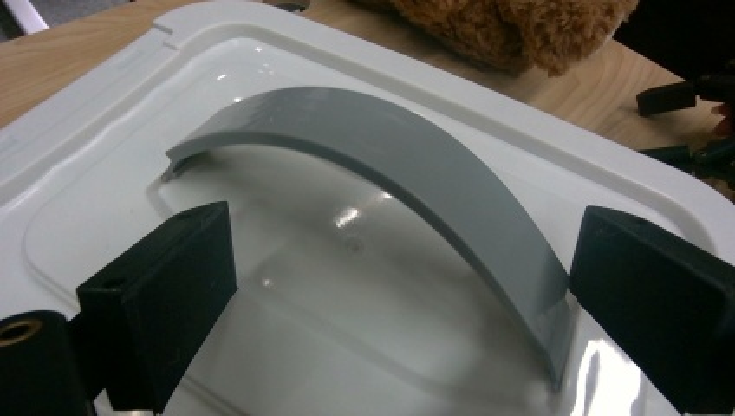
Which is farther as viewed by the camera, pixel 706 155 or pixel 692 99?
pixel 692 99

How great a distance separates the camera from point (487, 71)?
359 millimetres

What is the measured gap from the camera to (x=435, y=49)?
372mm

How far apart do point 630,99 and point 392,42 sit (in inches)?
9.26

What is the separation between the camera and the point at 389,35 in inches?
14.88

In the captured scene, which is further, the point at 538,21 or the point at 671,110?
the point at 671,110

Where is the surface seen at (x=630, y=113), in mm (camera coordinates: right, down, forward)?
(244, -88, 347)

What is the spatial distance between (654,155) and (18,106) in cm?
49.5

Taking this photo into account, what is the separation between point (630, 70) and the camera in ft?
1.250

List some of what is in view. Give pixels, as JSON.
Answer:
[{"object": "box", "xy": [378, 247]}, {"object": "arched grey handle", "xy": [390, 165]}]

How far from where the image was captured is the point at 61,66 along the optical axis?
0.321 meters

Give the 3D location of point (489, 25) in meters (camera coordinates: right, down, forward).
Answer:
(0.103, -0.154, 0.315)

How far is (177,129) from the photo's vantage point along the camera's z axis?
16.8cm

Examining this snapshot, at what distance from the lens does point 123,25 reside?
1.167 ft

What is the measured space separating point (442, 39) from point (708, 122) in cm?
25.9

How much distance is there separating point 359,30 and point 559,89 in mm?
202

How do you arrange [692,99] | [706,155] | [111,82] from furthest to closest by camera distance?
[692,99] → [706,155] → [111,82]

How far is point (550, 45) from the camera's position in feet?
0.888
